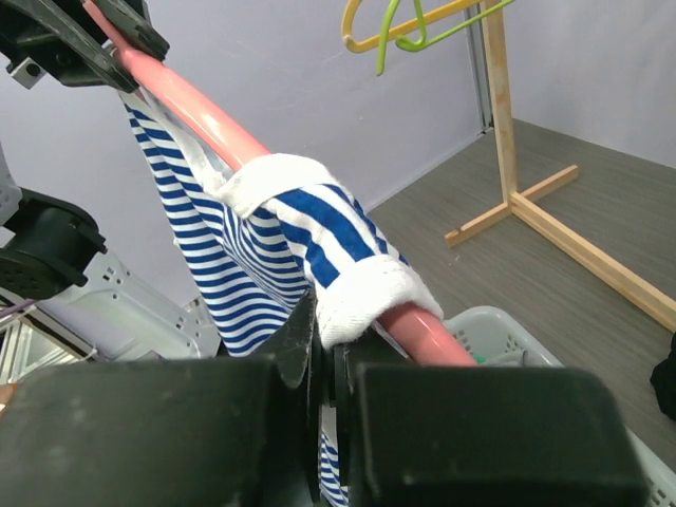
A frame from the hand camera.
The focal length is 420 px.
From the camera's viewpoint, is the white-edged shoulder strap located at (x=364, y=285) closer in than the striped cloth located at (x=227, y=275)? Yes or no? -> yes
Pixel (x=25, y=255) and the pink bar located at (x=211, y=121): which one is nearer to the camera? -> pink bar located at (x=211, y=121)
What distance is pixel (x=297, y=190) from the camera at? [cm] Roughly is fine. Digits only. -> 11
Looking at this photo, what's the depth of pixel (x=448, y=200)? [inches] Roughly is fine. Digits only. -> 33
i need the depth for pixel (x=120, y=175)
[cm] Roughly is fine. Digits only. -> 70
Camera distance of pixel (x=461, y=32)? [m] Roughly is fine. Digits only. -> 0.86
